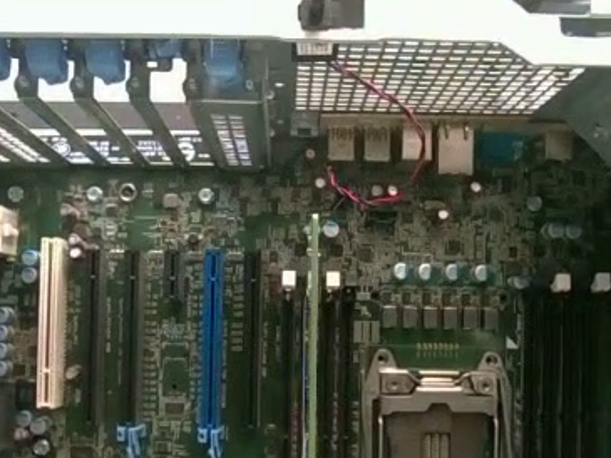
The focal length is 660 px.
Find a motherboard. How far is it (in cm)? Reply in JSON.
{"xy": [246, 356], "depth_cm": 34.1}
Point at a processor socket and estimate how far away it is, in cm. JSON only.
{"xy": [436, 453], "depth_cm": 33.6}
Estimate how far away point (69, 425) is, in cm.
34.1
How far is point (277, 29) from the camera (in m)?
0.194
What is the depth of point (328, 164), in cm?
34.1
